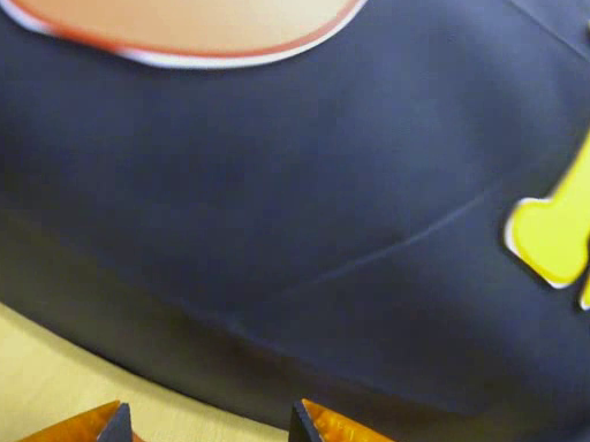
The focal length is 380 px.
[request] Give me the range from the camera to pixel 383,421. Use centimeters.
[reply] Maybe 31.9 cm.
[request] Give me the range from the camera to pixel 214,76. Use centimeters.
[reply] Maybe 20.8 cm.
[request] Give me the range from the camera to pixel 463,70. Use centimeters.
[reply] Maybe 22.8 cm.
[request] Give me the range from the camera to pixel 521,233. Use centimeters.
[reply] Maybe 25.8 cm.
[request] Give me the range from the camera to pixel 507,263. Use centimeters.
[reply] Maybe 26.7 cm.
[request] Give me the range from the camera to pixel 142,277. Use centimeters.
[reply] Maybe 25.5 cm.
